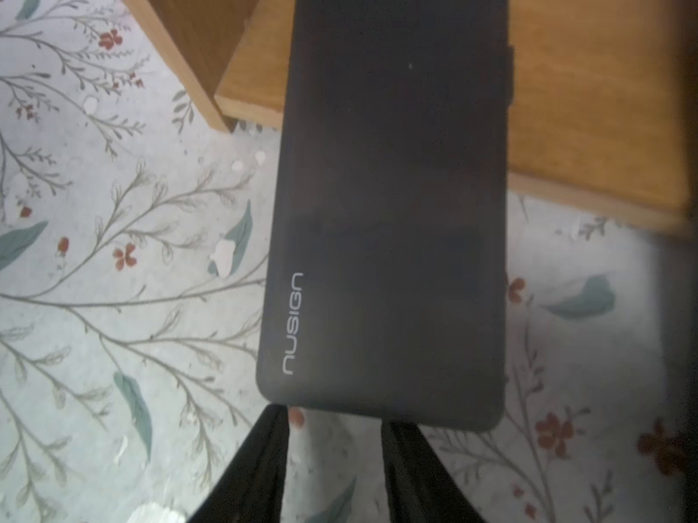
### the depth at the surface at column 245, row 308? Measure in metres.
0.126 m

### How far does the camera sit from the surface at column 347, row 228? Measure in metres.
0.095 m

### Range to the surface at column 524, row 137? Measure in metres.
0.118 m

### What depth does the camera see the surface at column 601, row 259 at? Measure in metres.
0.127 m

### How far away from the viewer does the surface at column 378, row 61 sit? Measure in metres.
0.104 m

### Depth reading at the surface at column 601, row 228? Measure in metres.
0.129 m

